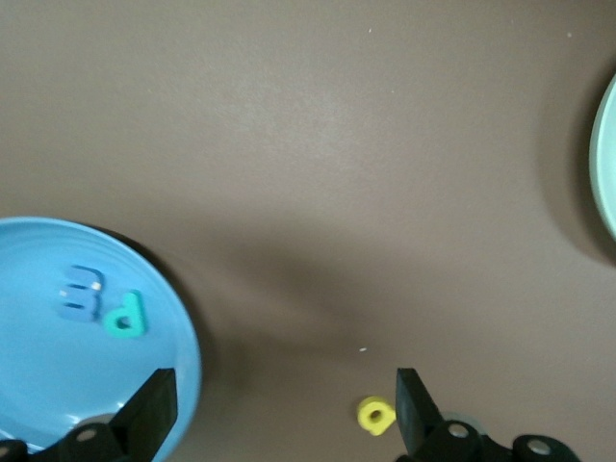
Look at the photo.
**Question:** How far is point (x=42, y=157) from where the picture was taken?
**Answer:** 25 centimetres

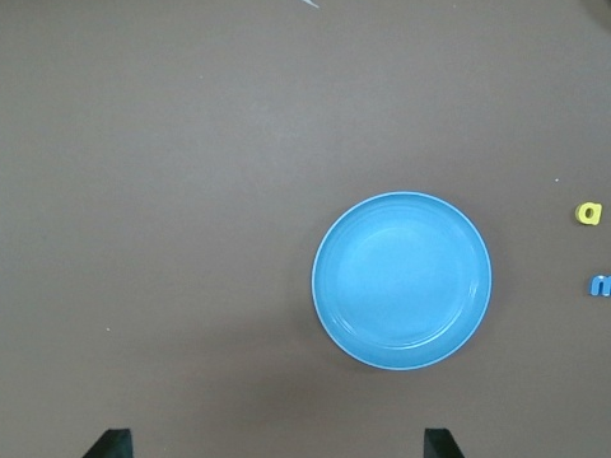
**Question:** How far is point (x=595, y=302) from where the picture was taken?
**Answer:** 56 centimetres

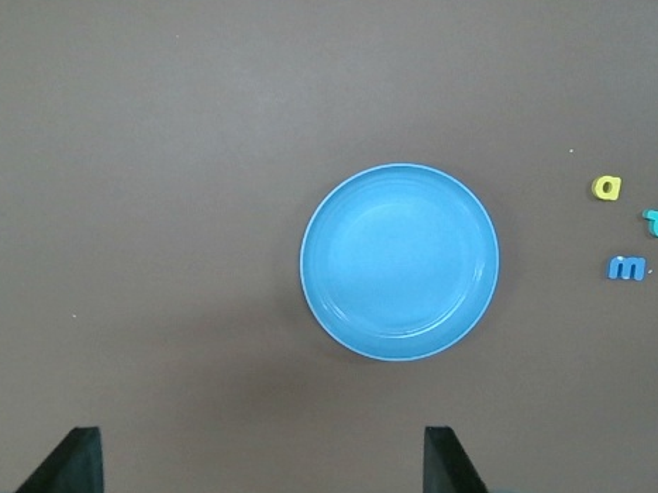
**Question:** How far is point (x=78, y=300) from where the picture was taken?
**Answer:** 55 centimetres

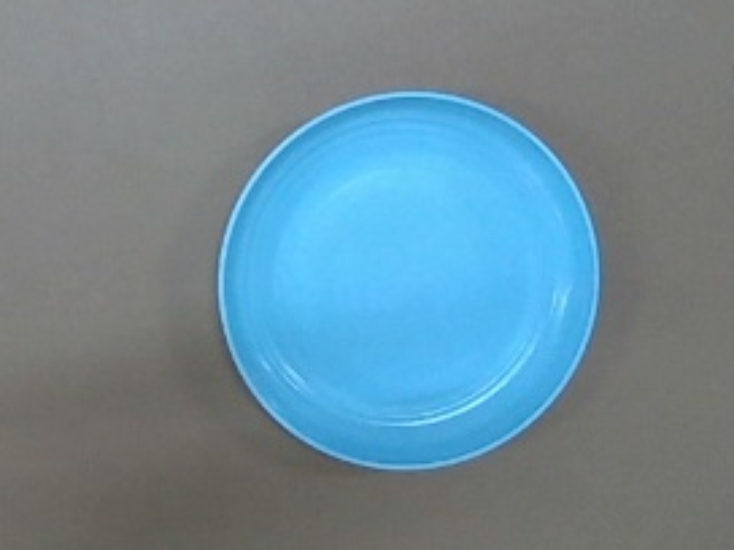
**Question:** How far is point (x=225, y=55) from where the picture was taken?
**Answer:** 54 centimetres

